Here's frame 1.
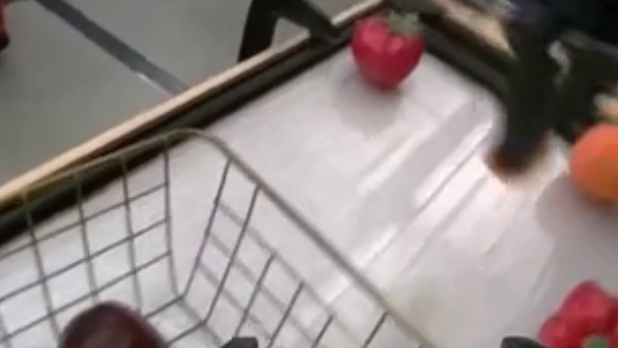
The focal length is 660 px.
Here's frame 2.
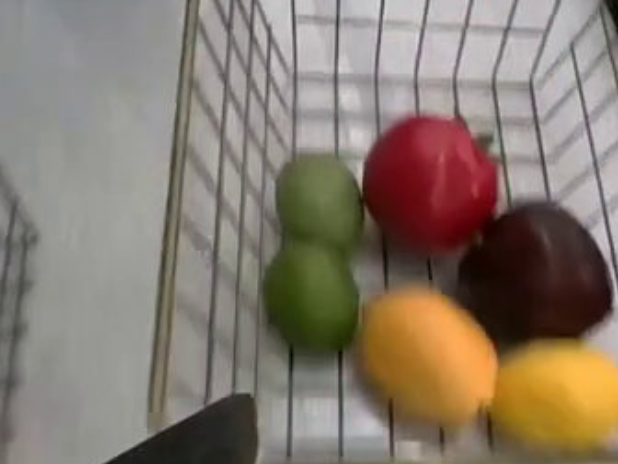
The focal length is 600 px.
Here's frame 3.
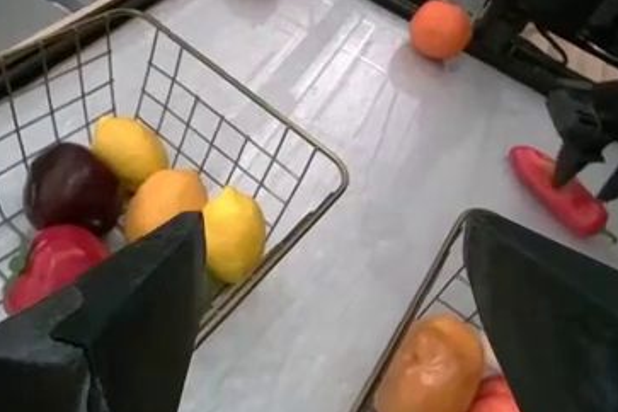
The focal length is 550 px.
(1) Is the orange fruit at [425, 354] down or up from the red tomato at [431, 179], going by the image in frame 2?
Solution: down
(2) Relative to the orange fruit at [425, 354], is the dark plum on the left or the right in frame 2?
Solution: right
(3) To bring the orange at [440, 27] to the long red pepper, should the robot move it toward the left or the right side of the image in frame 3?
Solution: right
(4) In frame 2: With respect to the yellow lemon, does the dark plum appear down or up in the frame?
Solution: up
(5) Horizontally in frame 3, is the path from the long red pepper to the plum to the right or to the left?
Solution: left
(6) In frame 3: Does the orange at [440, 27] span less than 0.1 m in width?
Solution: yes
